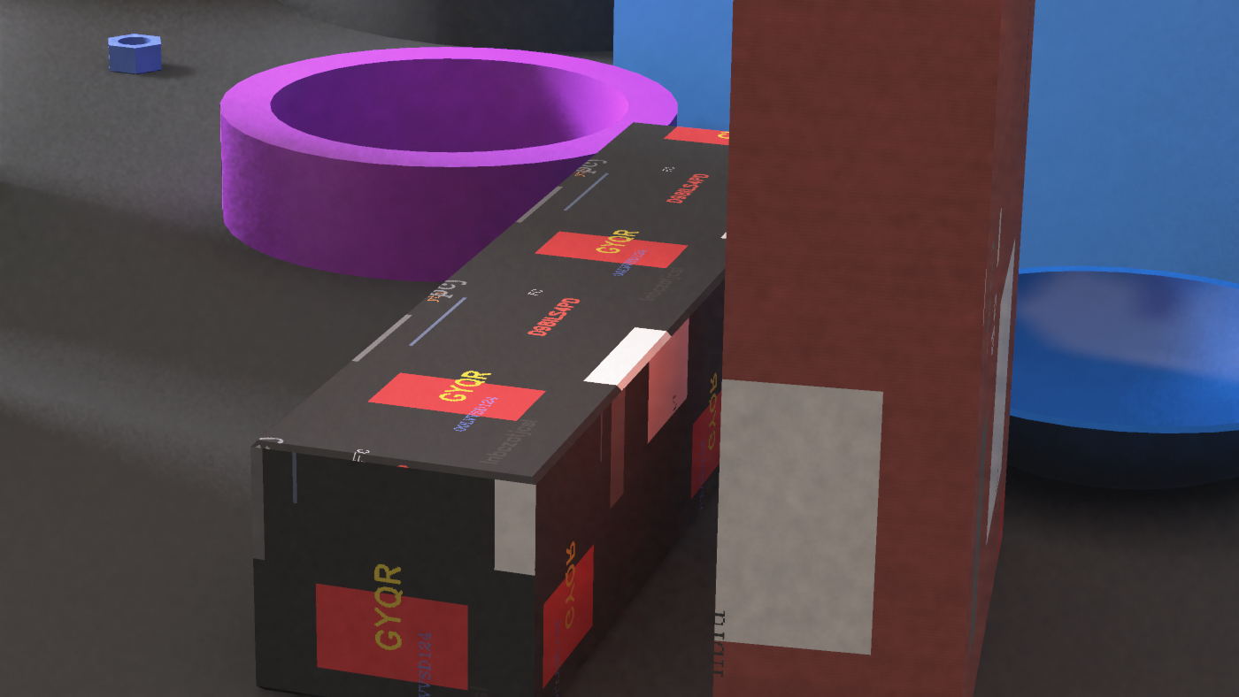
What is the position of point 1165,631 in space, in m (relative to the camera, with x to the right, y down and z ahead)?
(0.083, 0.043, 0.484)

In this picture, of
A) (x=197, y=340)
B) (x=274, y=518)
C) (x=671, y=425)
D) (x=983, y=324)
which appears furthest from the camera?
(x=197, y=340)

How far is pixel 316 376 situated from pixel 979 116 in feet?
0.694

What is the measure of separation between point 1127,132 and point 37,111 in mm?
272

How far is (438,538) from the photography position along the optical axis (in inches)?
17.41

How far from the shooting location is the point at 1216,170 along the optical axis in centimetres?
60.8

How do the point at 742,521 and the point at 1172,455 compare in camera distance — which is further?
the point at 1172,455

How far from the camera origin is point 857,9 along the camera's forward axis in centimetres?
40.0

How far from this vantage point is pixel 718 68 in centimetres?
69.9

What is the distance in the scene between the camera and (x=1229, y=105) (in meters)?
0.602

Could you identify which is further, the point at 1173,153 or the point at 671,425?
the point at 1173,153

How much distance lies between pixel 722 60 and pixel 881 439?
0.289 meters

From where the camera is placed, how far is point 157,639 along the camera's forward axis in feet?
1.559

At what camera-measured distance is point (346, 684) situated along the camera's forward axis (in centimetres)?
45.4

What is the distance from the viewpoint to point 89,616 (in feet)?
1.583

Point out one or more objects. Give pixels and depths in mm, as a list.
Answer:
- bowl (1125, 377): 578 mm

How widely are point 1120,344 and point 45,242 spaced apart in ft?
0.736

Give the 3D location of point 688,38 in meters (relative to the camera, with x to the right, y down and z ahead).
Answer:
(0.015, -0.069, 0.703)
